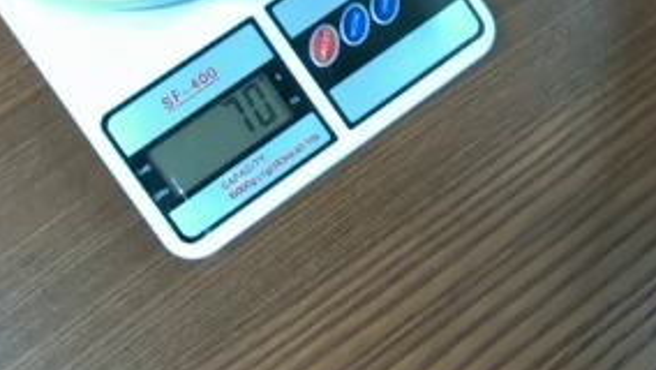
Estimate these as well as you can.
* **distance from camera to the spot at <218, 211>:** 268 mm
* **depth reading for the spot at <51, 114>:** 283 mm
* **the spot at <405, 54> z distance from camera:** 282 mm
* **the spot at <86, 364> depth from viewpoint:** 274 mm
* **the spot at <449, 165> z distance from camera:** 297 mm
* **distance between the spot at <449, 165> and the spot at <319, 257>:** 63 mm
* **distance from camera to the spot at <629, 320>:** 298 mm
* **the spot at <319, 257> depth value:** 288 mm
